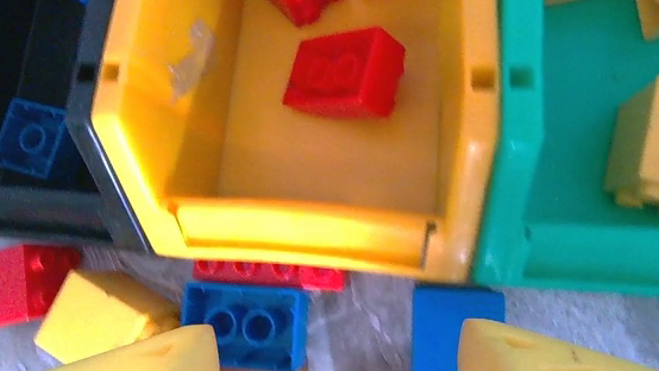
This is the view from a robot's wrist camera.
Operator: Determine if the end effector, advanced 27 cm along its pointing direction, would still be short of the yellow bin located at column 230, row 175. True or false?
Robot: False.
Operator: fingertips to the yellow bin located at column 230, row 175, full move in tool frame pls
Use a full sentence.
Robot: It's 4.8 cm to the left, 2.2 cm down and 12.3 cm forward.
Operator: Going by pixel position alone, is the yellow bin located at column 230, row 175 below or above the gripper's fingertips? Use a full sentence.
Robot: In the image, the yellow bin located at column 230, row 175 is above the gripper's fingertips.
